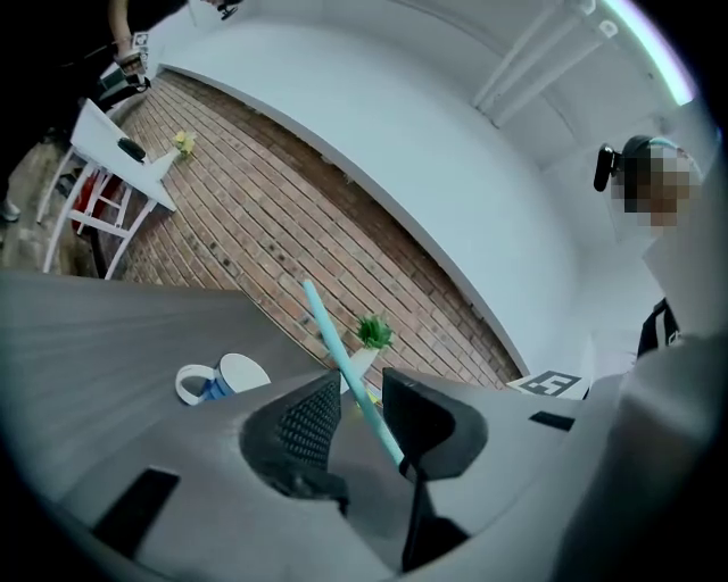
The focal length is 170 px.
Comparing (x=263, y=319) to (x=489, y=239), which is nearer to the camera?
(x=263, y=319)

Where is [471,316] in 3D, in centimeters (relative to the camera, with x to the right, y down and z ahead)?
(59.8, 16.2, 85.5)

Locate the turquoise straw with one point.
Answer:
(332, 342)

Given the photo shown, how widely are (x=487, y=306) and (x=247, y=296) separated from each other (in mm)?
1077

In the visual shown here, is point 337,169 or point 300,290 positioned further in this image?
point 337,169

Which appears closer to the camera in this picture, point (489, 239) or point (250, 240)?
point (250, 240)

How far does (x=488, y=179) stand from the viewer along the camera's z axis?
29.58 inches

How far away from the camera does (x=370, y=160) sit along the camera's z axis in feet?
2.053

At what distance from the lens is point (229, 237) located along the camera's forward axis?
0.626 m

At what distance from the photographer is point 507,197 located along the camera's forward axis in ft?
2.549

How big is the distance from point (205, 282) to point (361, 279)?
697 millimetres

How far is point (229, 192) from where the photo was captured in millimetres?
630

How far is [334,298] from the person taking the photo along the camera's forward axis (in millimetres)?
713

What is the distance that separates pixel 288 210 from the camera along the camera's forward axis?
0.688 m

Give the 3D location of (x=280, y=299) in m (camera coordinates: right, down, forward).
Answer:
(-0.343, 0.050, 0.665)

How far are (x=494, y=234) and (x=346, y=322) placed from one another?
2.794 ft

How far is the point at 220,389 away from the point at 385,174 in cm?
80.5

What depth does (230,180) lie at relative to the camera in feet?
2.069
